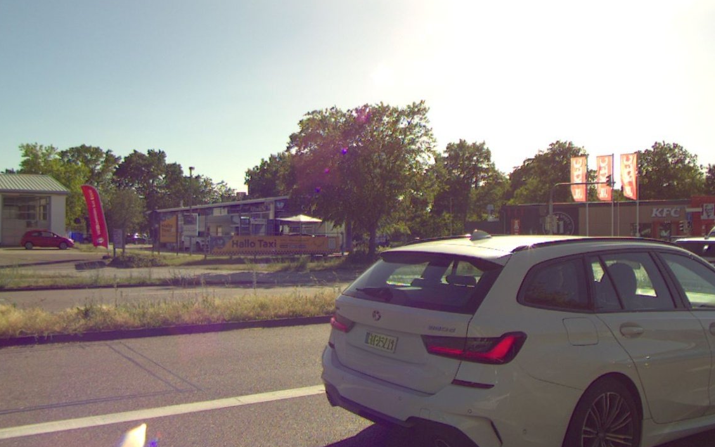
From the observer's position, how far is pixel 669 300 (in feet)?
14.4

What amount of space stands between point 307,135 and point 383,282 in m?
27.8

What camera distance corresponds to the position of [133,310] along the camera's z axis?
875 cm

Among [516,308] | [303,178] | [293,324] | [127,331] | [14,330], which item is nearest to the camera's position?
[516,308]

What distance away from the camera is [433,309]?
11.6 ft

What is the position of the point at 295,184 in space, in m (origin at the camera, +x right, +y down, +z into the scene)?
(-3.26, -1.92, 31.99)

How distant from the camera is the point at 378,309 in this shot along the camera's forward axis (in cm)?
384

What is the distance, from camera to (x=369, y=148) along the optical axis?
3068cm

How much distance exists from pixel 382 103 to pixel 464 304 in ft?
96.6

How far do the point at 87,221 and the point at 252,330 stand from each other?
1040 inches

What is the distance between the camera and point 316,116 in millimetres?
32390

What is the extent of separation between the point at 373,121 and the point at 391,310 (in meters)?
30.8

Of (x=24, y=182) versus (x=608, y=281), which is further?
(x=24, y=182)

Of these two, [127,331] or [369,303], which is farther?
[127,331]

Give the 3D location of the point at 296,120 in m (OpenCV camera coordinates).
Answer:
(-3.51, -5.61, 35.04)

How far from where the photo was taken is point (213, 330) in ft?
28.8

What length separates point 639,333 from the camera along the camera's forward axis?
160 inches

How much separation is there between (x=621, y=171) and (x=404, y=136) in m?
32.6

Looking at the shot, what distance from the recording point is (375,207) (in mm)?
32813

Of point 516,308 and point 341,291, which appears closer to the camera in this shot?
point 516,308

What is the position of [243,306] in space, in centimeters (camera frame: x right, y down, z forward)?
(-182, 126, 972)

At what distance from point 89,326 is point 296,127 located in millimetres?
26007

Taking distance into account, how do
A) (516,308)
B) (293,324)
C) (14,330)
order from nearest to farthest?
(516,308)
(14,330)
(293,324)
